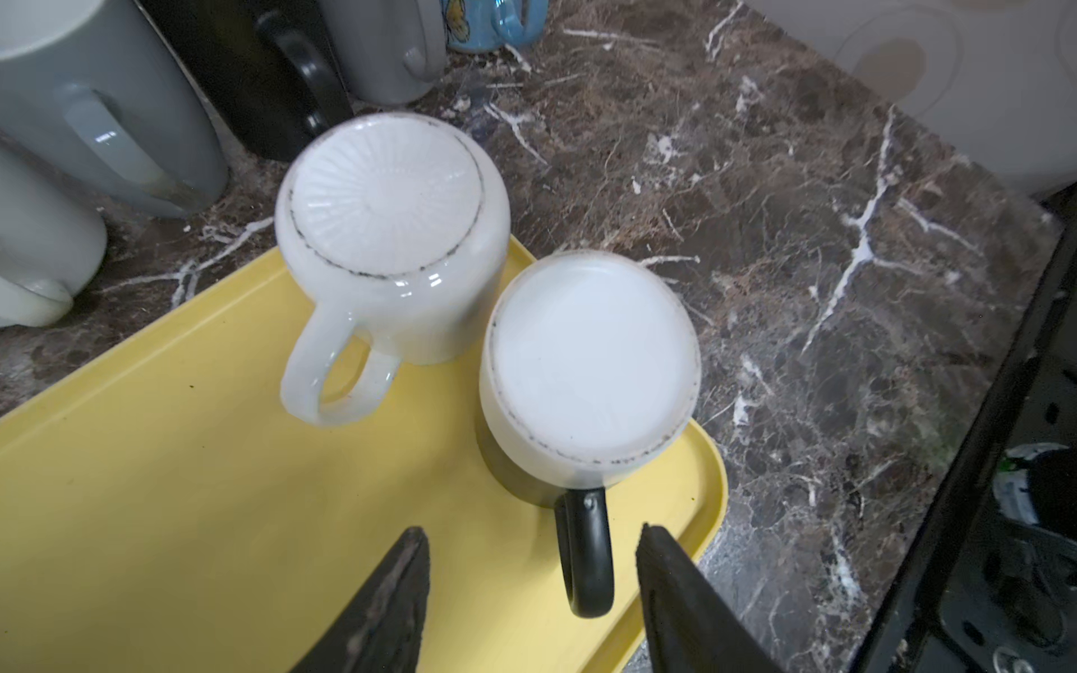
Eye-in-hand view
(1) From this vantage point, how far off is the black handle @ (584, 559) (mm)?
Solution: 133 millimetres
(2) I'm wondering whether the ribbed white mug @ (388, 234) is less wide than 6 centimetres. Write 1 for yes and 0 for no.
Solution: 0
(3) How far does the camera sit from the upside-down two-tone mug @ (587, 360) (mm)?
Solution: 115 millimetres
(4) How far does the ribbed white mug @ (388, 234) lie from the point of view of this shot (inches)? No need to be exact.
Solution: 6 inches
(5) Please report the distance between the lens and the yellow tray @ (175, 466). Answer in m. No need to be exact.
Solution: 0.19 metres
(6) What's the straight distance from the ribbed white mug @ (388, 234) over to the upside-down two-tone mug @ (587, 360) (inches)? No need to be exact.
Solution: 3 inches
